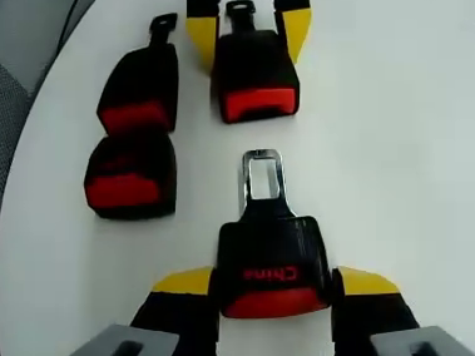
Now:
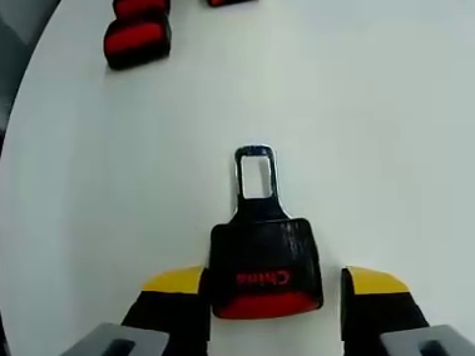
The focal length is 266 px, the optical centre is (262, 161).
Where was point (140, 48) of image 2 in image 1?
[134, 207]
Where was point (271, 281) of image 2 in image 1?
moved
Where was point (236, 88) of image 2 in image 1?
hidden
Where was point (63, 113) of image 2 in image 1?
[50, 258]
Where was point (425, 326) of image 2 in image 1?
on the gripper
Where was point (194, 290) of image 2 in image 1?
on the gripper
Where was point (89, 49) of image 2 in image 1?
[76, 162]
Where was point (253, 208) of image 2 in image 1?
moved
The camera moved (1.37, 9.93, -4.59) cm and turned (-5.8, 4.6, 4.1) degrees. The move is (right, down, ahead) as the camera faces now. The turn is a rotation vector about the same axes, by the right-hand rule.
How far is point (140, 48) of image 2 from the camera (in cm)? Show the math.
Same point in image 1: (134, 207)
Lens distortion: too large to triangulate
Estimated depth ≈ 16.8 cm
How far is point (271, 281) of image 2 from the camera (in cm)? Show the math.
Same point in image 1: it moved, so can't triangulate
Estimated depth ≈ 10.9 cm
